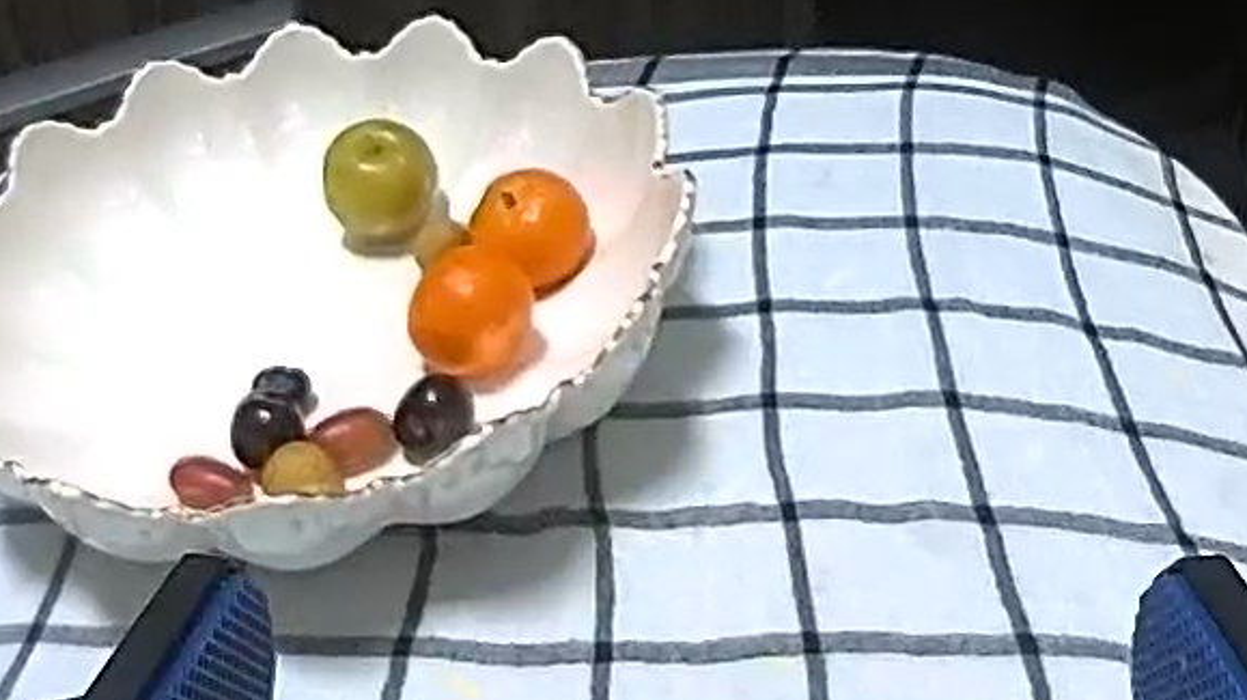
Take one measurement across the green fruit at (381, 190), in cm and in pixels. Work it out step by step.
Real span ≈ 5.2 cm
Edges: (381, 119), (381, 250)
Apparent span = 250 - 119 = 131 px
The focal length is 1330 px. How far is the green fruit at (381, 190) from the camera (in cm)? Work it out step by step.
Distance from the camera = focal length × real span / apparent span = 1330 × 5.2 / 131 = 52.8 cm
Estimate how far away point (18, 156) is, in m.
0.48
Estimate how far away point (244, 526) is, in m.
0.33
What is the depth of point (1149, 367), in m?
0.44
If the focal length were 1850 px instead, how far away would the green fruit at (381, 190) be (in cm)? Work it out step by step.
Distance from the camera = focal length × real span / apparent span = 1850 × 5.2 / 131 = 73.4 cm
